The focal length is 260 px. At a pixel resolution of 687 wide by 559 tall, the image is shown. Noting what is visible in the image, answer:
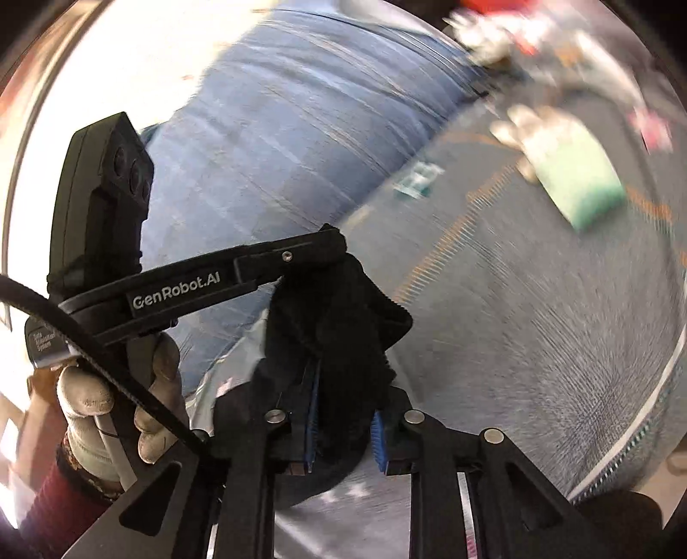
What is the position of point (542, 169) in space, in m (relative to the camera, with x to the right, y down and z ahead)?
(0.138, -0.086, 0.125)

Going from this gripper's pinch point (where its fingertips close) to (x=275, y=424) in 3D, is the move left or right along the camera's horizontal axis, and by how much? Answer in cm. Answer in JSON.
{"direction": "left", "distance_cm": 2.1}

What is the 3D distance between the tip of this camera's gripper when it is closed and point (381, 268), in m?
0.13

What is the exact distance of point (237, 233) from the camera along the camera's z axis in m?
0.46

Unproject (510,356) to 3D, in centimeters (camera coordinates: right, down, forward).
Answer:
(9.2, 3.2, 11.8)

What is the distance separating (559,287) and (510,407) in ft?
0.23

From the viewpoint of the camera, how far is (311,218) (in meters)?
0.45

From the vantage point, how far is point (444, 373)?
146 mm

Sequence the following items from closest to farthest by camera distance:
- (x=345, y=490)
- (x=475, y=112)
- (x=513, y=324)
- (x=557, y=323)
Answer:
1. (x=557, y=323)
2. (x=513, y=324)
3. (x=345, y=490)
4. (x=475, y=112)

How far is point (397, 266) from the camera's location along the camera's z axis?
223 mm

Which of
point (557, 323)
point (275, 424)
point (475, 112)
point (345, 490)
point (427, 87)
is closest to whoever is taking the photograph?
point (275, 424)

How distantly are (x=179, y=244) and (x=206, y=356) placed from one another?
0.905ft

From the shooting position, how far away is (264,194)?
1.401ft

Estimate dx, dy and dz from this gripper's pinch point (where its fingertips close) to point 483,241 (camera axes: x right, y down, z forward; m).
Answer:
(0.100, -0.075, 0.034)

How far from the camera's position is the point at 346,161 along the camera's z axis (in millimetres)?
400

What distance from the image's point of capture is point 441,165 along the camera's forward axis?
0.25 m

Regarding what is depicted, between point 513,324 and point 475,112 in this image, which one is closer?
point 513,324

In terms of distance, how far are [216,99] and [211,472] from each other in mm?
564

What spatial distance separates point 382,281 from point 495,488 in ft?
0.64

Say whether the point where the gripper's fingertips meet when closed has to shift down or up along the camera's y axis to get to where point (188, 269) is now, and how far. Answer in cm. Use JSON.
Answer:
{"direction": "up", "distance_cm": 4.7}

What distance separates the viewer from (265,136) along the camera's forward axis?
0.39 meters

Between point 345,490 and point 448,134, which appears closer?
point 345,490

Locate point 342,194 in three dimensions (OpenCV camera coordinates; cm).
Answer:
(0.5, -17.4, 42.8)

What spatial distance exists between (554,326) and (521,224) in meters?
0.07

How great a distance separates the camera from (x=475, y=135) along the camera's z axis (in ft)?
0.74

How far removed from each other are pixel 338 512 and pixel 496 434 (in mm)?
144
